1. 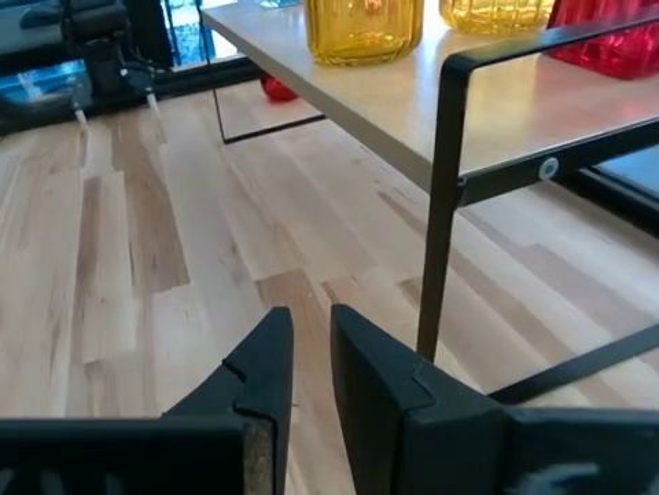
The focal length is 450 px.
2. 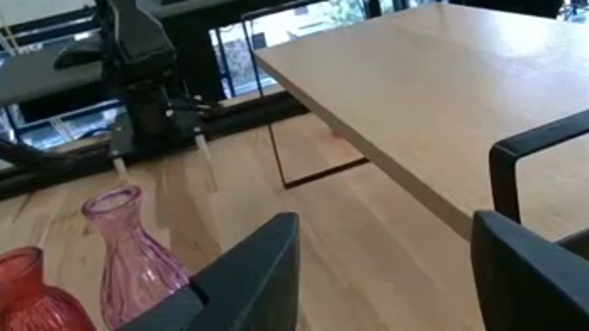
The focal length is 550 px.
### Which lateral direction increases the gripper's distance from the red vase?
right

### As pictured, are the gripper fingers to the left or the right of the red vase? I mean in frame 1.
left

